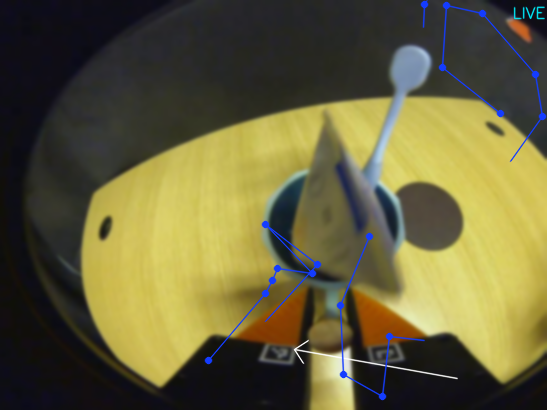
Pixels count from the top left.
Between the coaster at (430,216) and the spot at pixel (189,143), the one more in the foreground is the coaster at (430,216).
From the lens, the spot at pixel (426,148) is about 24 cm away.
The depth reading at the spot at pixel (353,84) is 30 cm.
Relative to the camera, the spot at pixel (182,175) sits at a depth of 33 cm.
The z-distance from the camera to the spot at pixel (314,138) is 30 cm.
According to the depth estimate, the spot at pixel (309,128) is 32 cm from the camera.
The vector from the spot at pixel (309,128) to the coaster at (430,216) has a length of 25 cm.
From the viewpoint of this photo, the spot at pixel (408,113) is 29 cm away.
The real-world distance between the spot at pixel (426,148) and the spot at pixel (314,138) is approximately 19 cm.
